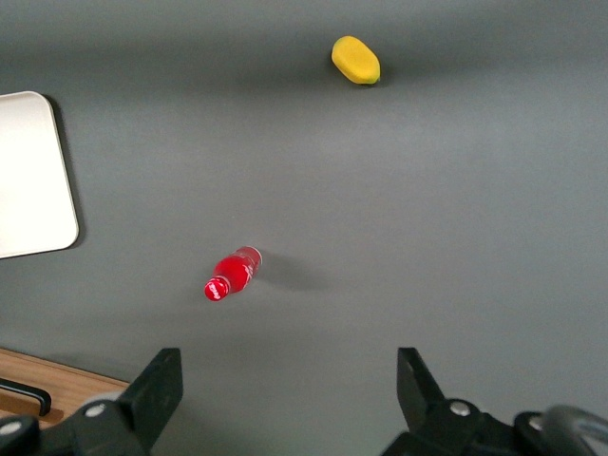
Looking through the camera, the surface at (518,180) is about 0.594 meters away.
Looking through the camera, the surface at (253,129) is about 0.595 meters away.
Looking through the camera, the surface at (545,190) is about 0.597 meters away.
